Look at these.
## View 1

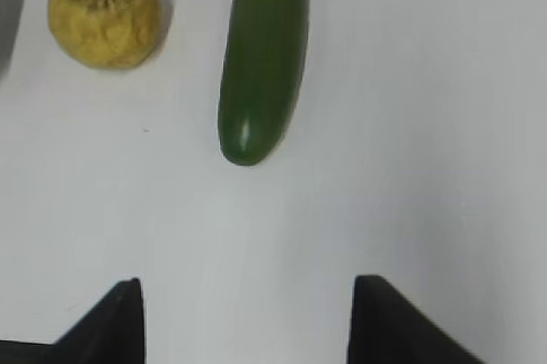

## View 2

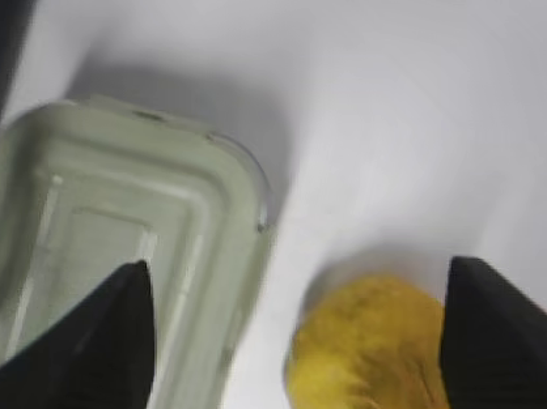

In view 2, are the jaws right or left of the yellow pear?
Left.
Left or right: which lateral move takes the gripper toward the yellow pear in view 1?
Left.
